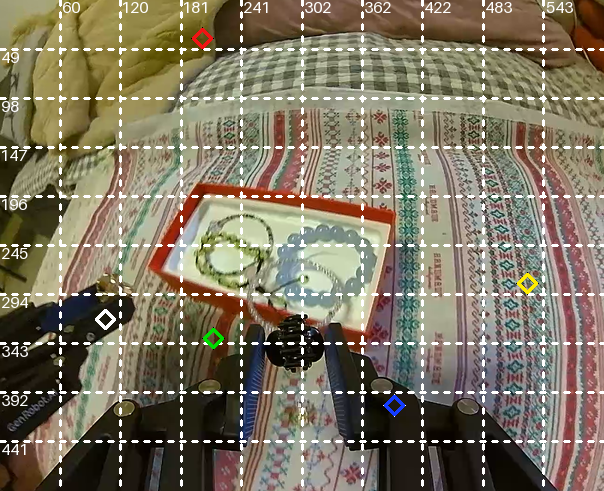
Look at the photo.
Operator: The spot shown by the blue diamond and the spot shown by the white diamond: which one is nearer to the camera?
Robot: The spot shown by the blue diamond
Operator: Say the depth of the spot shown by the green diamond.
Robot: 224 millimeters
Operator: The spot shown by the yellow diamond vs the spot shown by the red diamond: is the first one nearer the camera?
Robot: Yep
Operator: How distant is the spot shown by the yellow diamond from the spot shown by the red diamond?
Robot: 627 millimeters
